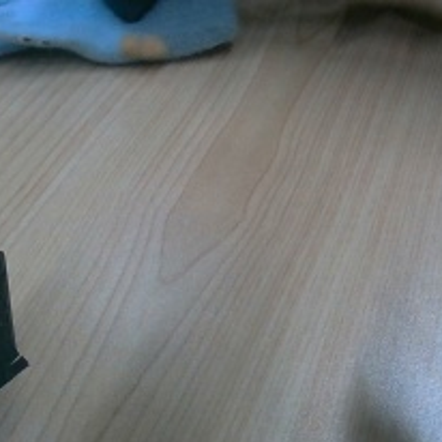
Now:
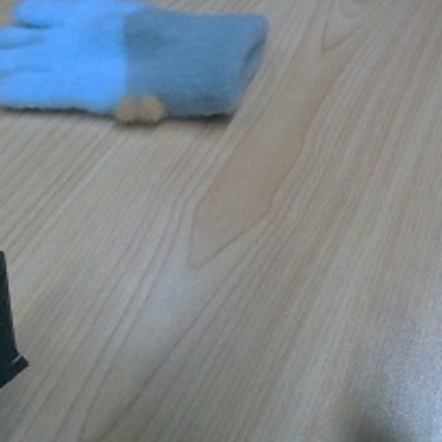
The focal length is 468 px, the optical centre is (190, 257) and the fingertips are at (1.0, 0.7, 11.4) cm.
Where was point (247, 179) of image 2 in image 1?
[221, 184]
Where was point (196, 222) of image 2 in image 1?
[167, 233]
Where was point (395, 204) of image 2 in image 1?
[375, 208]
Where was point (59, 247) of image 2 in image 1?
[22, 264]
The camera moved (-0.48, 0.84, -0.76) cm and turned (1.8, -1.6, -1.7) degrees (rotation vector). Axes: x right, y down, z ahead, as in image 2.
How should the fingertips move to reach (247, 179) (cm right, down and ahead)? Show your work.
In image 1: (221, 184)
Lens distortion: small
Without the rotation = (221, 184) rotated by (-1.8, 1.6, 1.7) degrees = (236, 200)
Disparity in y = 200 - 179 = 21 px
Pixels from centre = 200 - 257 = -57 px
Depth = (focal length * move down - pixels from centre * move ahead) / disparity = (468 * 0.84 - (-57) * (-0.76)) / 21 = (393.12 - 43.32) / 21 = 349.8 / 21 = 16.7 cm
Right of the camera = (x - centre x) * depth / focal length = (247 - 190) * 16.7 / 468 = 2.0 cm
Down from the camera = (y - centre y) * depth / focal length = (179 - 257) * 16.7 / 468 = -2.8 cm
From the fingertips = (right, down, depth) - fingertips = (2.0, -2.8, 16.7) - (1.0, 0.7, 11.4) = (1.0, -3.5, 5.3) cm
Is that point where the fingertips would close? no
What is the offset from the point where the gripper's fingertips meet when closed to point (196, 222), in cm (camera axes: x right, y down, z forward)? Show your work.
In image 1: (167, 233)
Lens distortion: small
Without the rotation = (167, 233) rotated by (-1.8, 1.6, 1.7) degrees = (181, 247)
Disparity in y = 247 - 222 = 25 px
Pixels from centre = 247 - 257 = -10 px
Depth = (focal length * move down - pixels from centre * move ahead) / disparity = (468 * 0.84 - (-10) * (-0.76)) / 25 = (393.12 - 7.6) / 25 = 385.52 / 25 = 15.4 cm
Right of the camera = (x - centre x) * depth / focal length = (196 - 190) * 15.4 / 468 = 0.2 cm
Down from the camera = (y - centre y) * depth / focal length = (222 - 257) * 15.4 / 468 = -1.2 cm
From the fingertips = (right, down, depth) - fingertips = (0.2, -1.2, 15.4) - (1.0, 0.7, 11.4) = (-0.8, -1.9, 4.0) cm
Is that point where the fingertips would close? no
